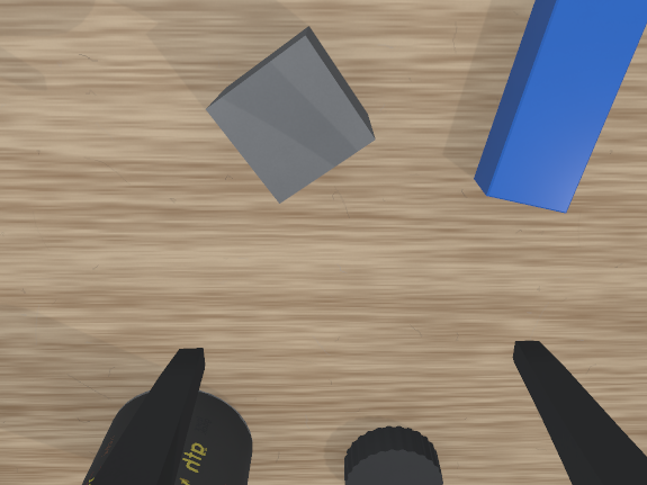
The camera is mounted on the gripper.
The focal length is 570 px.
[request] Depth reading at the spot at <346, 386>? Roughly is fine.
[reply] 29 centimetres.
[request] Give the depth of the block at <565, 81> relative to the camera. Roughly is fine.
[reply] 21 centimetres.
[request] i need the depth for the spot at <385, 194>
Roughly is fine.
[reply] 25 centimetres.
[request] what depth is the spot at <546, 44> at
Roughly is fine.
[reply] 20 centimetres.
[request] Is the cap at <392, 470> nearer to the camera than the cube at <293, 116>, or the other way round?
[reply] The cube.
